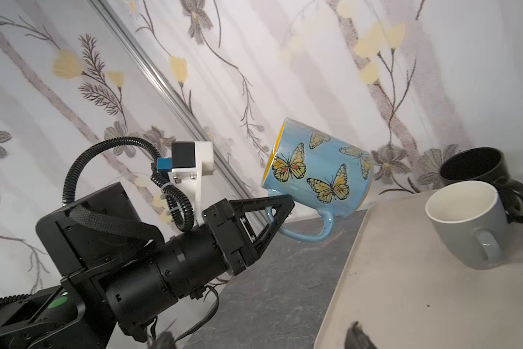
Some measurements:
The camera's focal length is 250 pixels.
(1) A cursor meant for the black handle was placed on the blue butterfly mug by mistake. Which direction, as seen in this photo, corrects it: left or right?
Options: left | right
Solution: right
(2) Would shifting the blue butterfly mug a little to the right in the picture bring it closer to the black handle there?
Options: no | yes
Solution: yes
